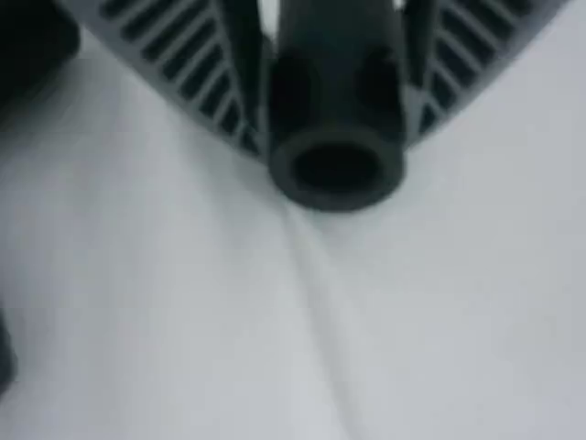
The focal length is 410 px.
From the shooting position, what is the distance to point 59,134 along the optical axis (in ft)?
0.436

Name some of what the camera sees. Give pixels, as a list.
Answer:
- black sleeve (338, 169)
